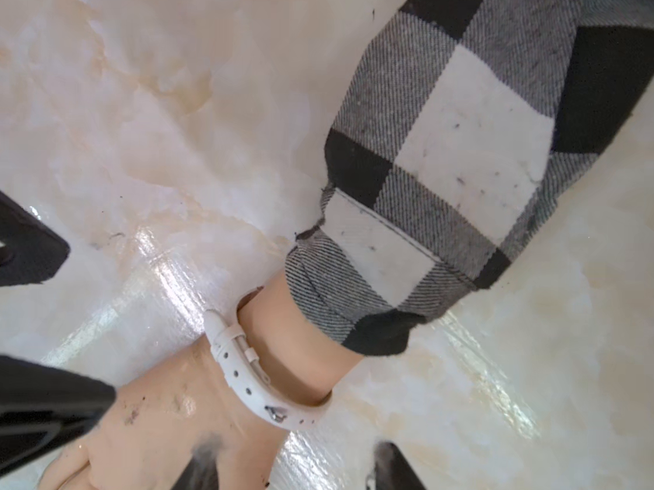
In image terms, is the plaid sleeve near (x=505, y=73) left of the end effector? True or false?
false
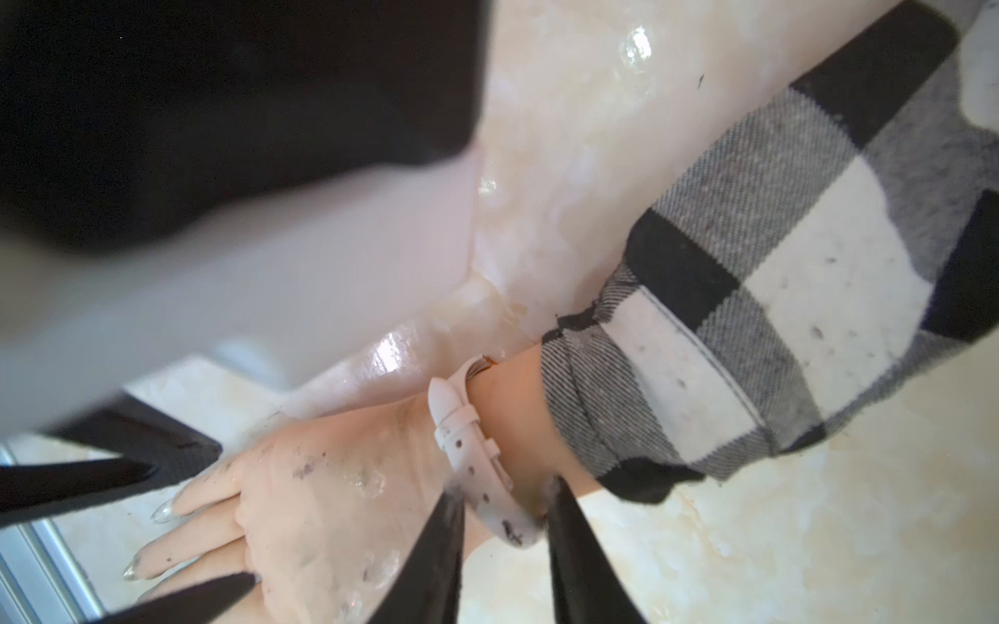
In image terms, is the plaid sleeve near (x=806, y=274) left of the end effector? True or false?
false
